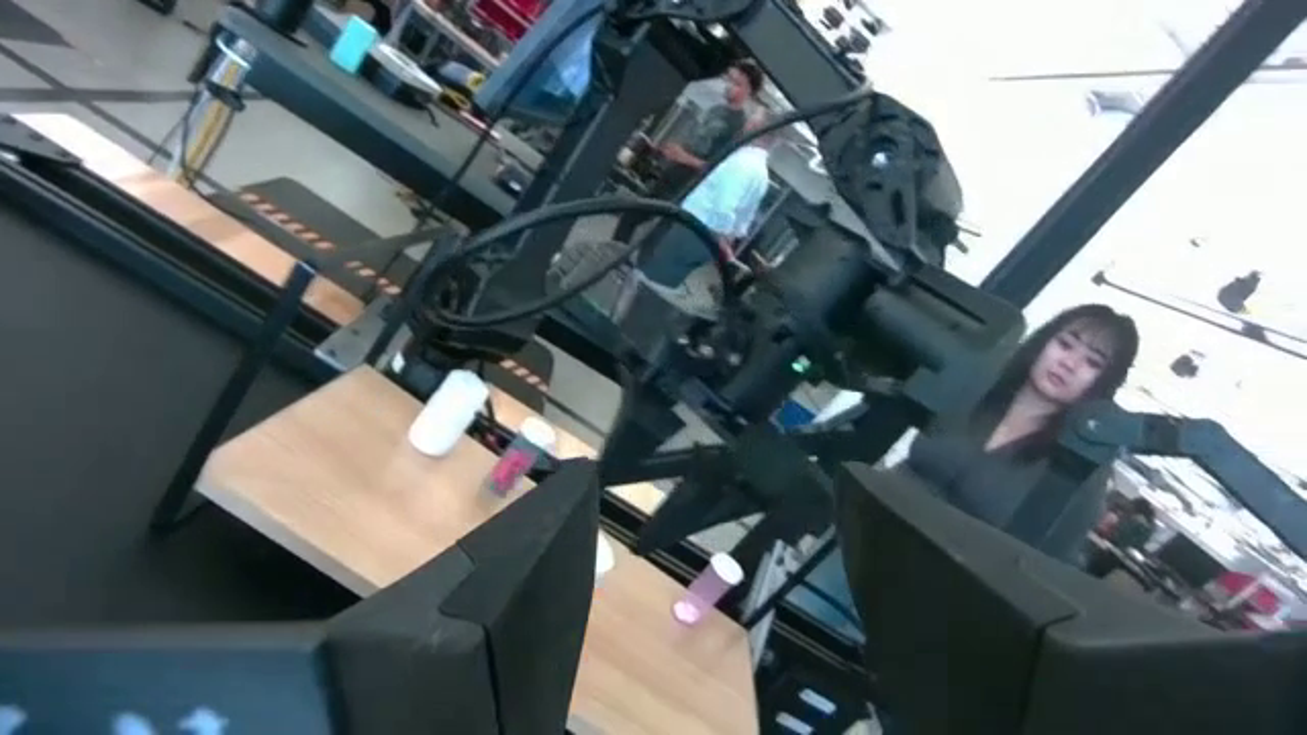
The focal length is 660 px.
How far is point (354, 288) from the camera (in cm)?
68.1
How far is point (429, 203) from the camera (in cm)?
82.0
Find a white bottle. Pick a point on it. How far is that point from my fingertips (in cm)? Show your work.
Where the fingertips would meet: pixel (720, 489), depth ≈ 11.0 cm
White bottle: pixel (456, 401), depth ≈ 48.1 cm
Ahead = object depth - fingertip depth = 48.1 - 11.0 = 37.1 cm
Right of the fingertips ≈ -15.8 cm
Down from the fingertips ≈ 0.1 cm
Total distance = sqrt(ahead^2 + right^2 + down^2) = sqrt(37.1^2 + (-15.8)^2 + 0.1^2) = 40.3 cm
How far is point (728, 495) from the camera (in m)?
0.342
